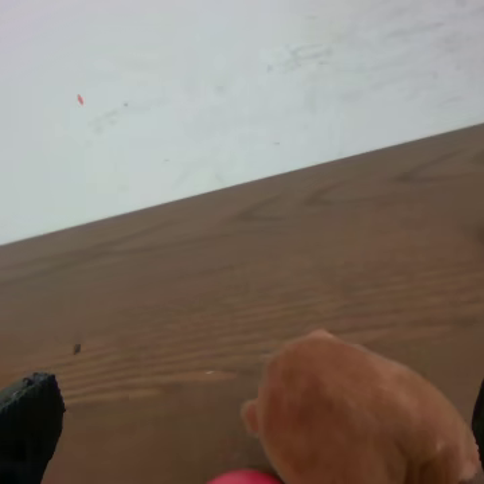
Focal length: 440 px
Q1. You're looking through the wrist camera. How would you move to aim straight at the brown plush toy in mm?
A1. About 39 mm to the right and 74 mm down.

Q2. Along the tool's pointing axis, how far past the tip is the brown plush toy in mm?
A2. Roughly 58 mm.

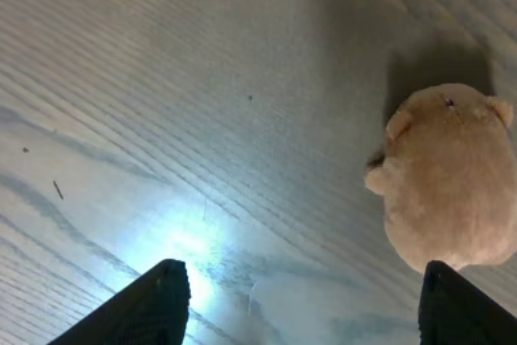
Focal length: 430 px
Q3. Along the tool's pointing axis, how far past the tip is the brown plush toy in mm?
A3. Roughly 116 mm.

